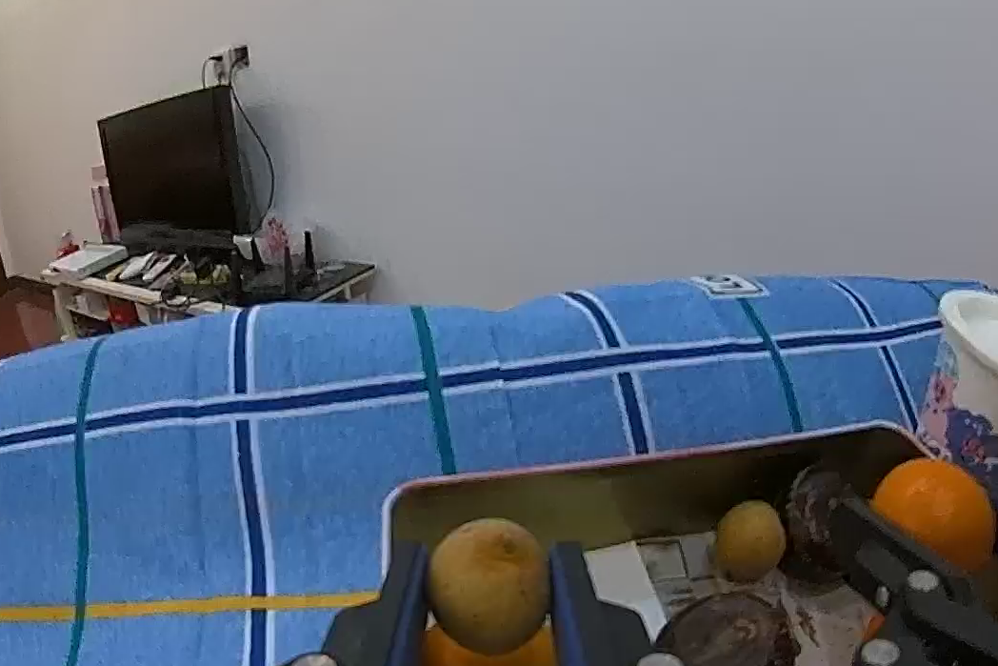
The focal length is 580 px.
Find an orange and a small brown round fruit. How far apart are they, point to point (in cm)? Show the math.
Orange: pixel (929, 499), depth ~ 11.4 cm
Small brown round fruit: pixel (490, 594), depth ~ 10.5 cm
Gap in the image plane ~ 11.1 cm
Depth gap = 11.4 - 10.5 = 0.9 cm
Distance = sqrt(gap in the image plane**2 + depth gap**2) = sqrt(11.1**2 + 0.9**2) = 11.1 cm
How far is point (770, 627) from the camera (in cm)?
14.4
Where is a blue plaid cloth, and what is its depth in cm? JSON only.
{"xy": [209, 520], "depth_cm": 20.5}
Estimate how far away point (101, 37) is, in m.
1.554
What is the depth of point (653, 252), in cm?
114.1
